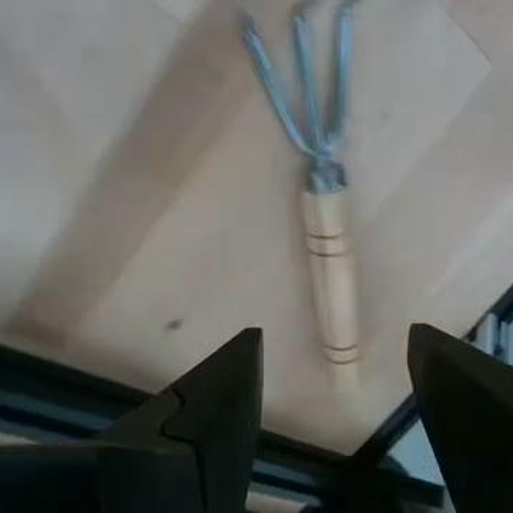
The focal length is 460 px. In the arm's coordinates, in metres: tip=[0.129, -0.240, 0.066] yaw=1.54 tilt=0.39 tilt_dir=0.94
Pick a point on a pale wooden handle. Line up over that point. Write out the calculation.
Pale wooden handle: at (322, 205)
Where the gripper would land: (251, 207)
Gap right in the image ≈ 0.028 m
Gap up in the image ≈ -0.003 m
Image right, in the arm's axes = (cos(yaw), sin(yaw)) = (cos(1.54), sin(1.54)) = (0.031, 1.000)
Image up, in the arm's axes = (-sin(yaw), cos(yaw)) = (-1.000, 0.031)
Move = gap right × image right + gap up × image up = 0.028 × (0.031, 1.000) + (-0.003) × (-1.000, 0.031) = (0.004, 0.028) m
New position = tip + move = (0.129, -0.240) + (0.004, 0.028) = (0.133, -0.212) m
Length of the move = √(0.004² + 0.028²) = 0.028 m
Already lined up (within 0.02 m)? 0.028 ≥ 0.02, so no
